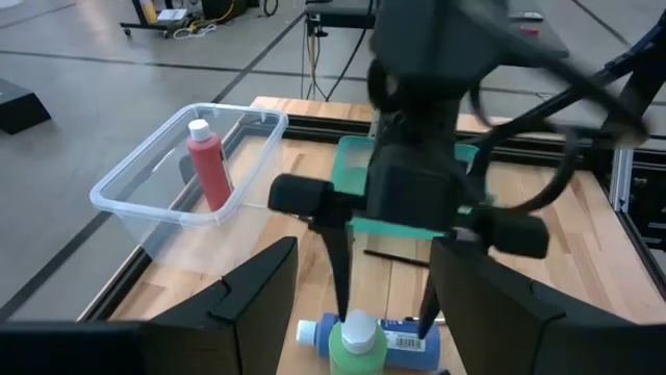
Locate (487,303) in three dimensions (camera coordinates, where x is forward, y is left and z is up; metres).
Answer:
(0.074, -0.034, -0.025)

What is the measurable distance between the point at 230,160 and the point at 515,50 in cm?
59.0

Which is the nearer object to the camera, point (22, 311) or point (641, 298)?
point (641, 298)

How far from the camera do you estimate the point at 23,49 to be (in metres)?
3.618

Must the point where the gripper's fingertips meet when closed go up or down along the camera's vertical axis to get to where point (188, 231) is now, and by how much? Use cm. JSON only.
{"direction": "down", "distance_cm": 3.1}

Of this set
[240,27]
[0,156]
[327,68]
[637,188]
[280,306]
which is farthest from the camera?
[240,27]

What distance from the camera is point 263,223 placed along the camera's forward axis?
0.552 meters

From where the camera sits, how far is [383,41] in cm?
16.3

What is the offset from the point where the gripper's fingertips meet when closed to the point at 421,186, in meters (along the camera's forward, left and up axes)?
(0.059, -0.033, 0.021)

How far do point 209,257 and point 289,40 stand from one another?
3.713 m

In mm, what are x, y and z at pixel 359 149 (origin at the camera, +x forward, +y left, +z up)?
(669, -47, 82)

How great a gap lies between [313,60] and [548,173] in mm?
972

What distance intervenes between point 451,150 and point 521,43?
0.289 feet

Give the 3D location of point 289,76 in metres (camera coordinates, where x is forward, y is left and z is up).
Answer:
(3.019, 0.412, 1.027)

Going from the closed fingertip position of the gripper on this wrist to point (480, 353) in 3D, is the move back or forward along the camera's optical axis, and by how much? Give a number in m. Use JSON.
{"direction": "back", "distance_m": 0.031}

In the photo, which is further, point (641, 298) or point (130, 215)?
point (641, 298)

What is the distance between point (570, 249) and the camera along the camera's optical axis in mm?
513

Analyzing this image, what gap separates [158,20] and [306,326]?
179.72 inches

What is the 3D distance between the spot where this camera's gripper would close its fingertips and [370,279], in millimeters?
389

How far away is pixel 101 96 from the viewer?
9.256ft

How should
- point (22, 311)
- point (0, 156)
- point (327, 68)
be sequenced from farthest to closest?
point (327, 68), point (0, 156), point (22, 311)

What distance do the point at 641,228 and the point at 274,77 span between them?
281.8 centimetres

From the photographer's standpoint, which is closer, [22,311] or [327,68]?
[22,311]

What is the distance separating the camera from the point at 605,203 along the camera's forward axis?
58.3cm

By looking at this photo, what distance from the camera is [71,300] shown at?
142.1cm

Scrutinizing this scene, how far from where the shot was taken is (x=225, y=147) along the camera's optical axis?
637mm

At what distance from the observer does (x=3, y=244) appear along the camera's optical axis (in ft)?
5.464
